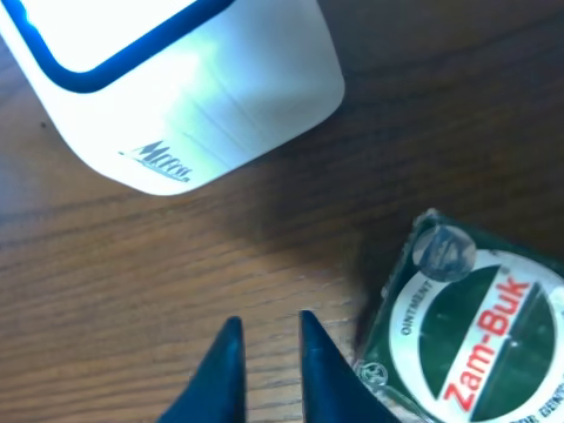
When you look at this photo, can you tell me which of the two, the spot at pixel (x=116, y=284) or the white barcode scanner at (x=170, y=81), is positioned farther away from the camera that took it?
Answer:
The spot at pixel (x=116, y=284).
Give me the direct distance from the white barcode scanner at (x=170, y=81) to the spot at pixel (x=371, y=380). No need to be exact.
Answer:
Roughly 5 inches.
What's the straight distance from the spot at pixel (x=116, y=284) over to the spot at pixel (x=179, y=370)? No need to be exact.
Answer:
Roughly 2 inches.
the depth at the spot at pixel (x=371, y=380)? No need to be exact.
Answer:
Roughly 5 inches.
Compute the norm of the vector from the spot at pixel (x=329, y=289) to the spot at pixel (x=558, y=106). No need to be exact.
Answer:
Roughly 4 inches.
